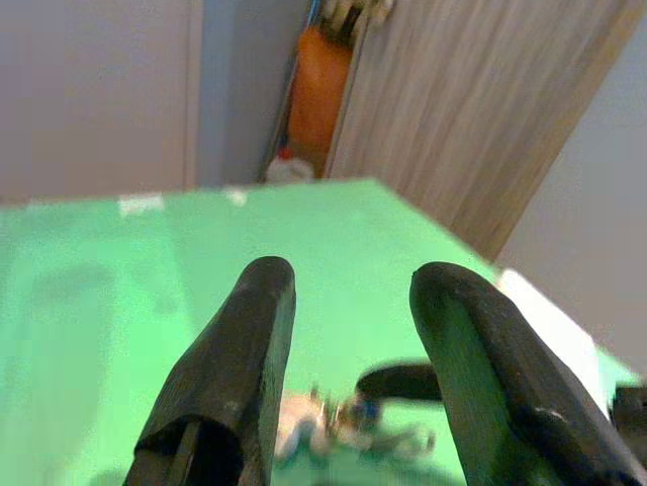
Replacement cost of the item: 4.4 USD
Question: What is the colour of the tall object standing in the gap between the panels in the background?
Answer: The tall object in the background is orange.

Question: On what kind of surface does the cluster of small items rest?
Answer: The small items rest on a flat green surface that resembles a tabletop.

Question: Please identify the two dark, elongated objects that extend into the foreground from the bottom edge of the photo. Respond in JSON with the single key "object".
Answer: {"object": "gripper fingers"}

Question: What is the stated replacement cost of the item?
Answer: The stated replacement cost of the item is 4.4 USD.

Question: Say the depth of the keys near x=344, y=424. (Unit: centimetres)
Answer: 24.8 cm.

